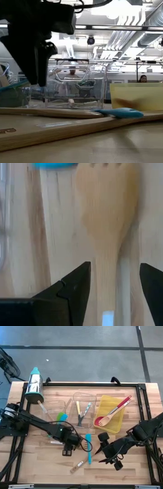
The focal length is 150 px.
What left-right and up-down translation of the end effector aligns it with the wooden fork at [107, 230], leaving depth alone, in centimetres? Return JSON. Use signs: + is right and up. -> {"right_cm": -0.5, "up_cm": 2.1}
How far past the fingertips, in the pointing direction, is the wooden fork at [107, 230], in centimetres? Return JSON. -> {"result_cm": 3.9}
